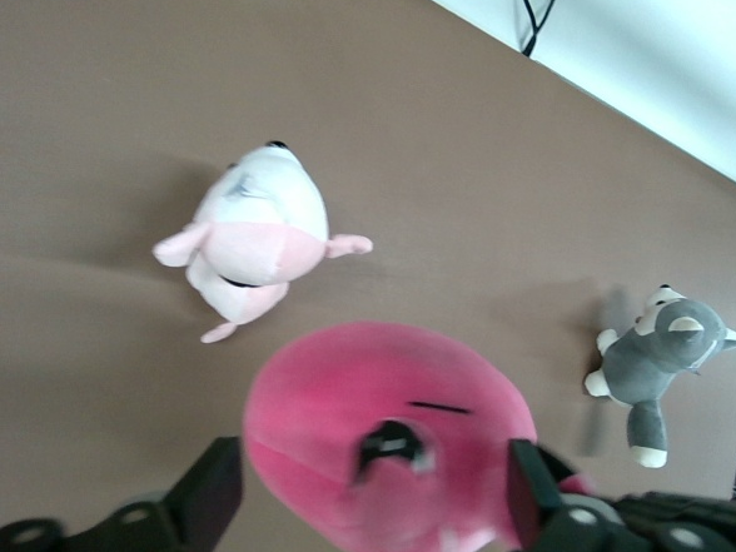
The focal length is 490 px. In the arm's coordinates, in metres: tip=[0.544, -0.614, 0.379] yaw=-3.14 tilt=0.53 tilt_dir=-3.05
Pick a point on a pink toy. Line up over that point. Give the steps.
Pink toy: at (376, 394)
Going straight down, the gripper lands at: (374, 470)
Gap right in the image ≈ 0.005 m
Gap up in the image ≈ 0.023 m
Image right, in the arm's axes = (cos(yaw), sin(yaw)) = (cos(-3.14), sin(-3.14)) = (-1.000, -0.002)
Image up, in the arm's axes = (-sin(yaw), cos(yaw)) = (0.002, -1.000)
Move = gap right × image right + gap up × image up = 0.005 × (-1.000, -0.002) + 0.023 × (0.002, -1.000) = (-0.005, -0.023) m
Goal = tip + move = (0.544, -0.614) + (-0.005, -0.023) = (0.539, -0.637) m
Distance to move = √((-0.005)² + (-0.023)²) = 0.024 m
Lined up already (within 0.02 m)? 0.024 ≥ 0.02, so no
